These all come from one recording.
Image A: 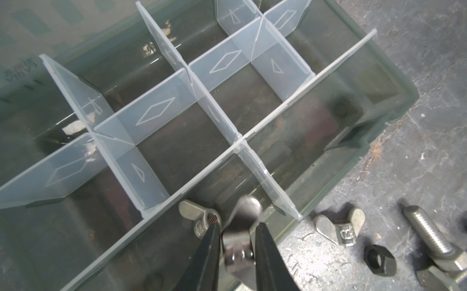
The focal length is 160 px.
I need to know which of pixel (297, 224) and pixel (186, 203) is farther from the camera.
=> For pixel (297, 224) versus pixel (186, 203), the deeper object is pixel (186, 203).
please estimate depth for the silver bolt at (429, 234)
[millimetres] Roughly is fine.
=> Looking through the camera, the silver bolt at (429, 234) is about 153 mm away.
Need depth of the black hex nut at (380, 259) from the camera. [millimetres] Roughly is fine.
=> The depth at the black hex nut at (380, 259) is 144 mm.
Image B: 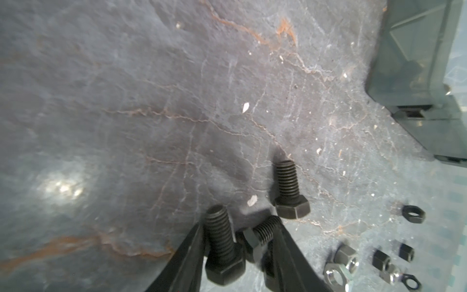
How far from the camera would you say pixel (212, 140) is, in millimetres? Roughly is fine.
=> The distance between the lens and pixel (212, 140) is 96 mm.
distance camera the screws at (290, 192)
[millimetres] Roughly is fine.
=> The screws at (290, 192) are at a depth of 109 mm.
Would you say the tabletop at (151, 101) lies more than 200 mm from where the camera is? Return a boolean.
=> false
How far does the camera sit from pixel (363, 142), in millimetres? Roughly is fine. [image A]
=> Relative to the camera, pixel (363, 142) sits at a depth of 129 mm.
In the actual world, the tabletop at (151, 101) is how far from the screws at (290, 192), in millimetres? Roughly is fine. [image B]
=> The distance from the tabletop at (151, 101) to the screws at (290, 192) is 97 mm.
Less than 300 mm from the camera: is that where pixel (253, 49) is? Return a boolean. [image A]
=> true
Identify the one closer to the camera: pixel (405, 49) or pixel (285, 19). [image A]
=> In the depth comparison of pixel (405, 49) and pixel (285, 19), the closer one is pixel (285, 19).
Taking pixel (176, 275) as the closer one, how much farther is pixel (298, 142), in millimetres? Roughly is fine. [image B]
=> From the camera, pixel (298, 142) is more distant than pixel (176, 275) by 65 mm.
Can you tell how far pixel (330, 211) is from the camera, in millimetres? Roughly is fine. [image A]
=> Pixel (330, 211) has a depth from the camera of 164 mm.
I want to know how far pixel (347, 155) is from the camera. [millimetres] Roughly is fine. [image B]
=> The estimated depth of pixel (347, 155) from the camera is 161 mm.
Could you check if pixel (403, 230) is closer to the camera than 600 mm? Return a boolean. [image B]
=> true
